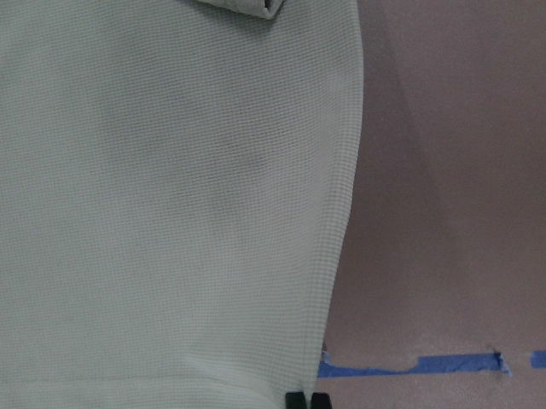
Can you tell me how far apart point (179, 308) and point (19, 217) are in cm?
11.6

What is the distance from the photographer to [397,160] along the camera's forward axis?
0.22m

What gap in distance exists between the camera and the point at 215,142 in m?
0.23

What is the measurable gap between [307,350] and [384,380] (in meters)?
0.09

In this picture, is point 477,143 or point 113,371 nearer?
point 477,143

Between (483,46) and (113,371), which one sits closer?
(483,46)

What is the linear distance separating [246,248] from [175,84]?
103 millimetres

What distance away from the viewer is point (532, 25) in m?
0.20

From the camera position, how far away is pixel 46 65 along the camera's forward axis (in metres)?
0.23

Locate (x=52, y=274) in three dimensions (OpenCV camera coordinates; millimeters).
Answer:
(-138, 44, 245)

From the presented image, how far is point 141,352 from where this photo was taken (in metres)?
0.24

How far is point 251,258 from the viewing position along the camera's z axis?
228 millimetres

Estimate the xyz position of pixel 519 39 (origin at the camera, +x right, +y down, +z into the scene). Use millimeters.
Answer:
(129, -86, 206)

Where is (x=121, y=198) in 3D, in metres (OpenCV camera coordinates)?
(-0.091, -0.003, 0.236)

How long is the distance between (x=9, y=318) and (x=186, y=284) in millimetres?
119

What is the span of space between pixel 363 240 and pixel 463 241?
0.176 feet

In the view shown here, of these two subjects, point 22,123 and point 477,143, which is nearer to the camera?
point 477,143

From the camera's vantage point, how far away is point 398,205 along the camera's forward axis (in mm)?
219

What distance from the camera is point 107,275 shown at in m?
0.24

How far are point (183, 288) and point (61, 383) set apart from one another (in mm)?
102

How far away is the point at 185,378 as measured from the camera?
0.23 metres
